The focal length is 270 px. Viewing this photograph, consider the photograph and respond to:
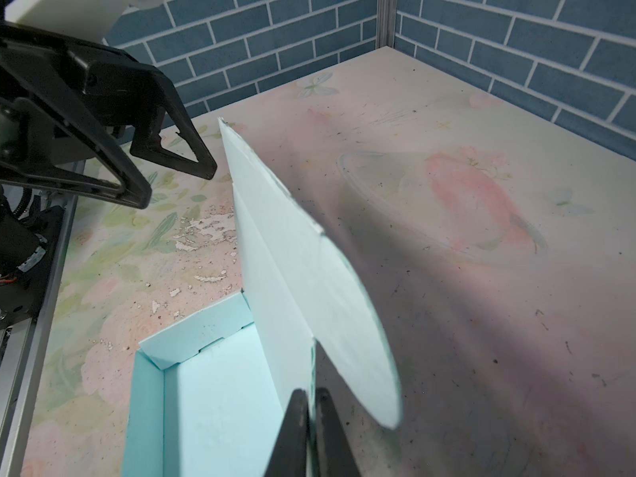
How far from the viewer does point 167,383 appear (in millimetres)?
241

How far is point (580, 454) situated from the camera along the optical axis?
187 millimetres

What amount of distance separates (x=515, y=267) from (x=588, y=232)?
0.093 metres

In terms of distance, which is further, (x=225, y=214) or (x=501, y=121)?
(x=501, y=121)

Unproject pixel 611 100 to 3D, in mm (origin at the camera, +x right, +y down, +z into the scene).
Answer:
(381, -168, 375)

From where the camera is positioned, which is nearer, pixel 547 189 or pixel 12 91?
pixel 12 91

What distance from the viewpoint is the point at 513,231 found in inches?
12.04

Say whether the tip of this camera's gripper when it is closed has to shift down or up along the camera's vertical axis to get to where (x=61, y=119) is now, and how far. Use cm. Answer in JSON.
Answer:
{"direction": "up", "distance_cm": 11.1}

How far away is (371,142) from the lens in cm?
44.0

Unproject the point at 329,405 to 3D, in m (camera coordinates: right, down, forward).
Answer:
(0.003, 0.049, 0.082)

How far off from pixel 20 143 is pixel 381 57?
0.676 m

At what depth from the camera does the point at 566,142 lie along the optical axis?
0.385 m

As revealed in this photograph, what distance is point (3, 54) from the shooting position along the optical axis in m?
0.118

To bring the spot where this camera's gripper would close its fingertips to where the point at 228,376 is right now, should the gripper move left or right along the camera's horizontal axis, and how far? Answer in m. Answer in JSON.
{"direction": "left", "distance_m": 0.077}

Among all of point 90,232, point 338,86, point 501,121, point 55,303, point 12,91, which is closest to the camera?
point 12,91

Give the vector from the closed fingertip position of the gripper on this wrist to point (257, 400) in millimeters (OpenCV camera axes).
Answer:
(-46, 75, 129)

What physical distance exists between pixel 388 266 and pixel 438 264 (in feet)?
0.169

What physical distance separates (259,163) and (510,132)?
447mm

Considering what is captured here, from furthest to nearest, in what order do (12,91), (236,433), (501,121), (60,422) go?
(501,121)
(60,422)
(236,433)
(12,91)

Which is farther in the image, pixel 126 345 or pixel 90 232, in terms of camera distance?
pixel 90 232

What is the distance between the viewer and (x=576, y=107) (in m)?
0.411

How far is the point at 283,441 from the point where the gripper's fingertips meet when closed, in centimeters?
2.5

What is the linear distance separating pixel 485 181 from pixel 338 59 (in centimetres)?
51.5

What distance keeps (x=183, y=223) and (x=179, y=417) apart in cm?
23.8

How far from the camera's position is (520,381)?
0.217 m

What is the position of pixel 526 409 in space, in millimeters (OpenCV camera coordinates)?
(158, 122, 206)

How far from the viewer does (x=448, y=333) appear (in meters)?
0.246
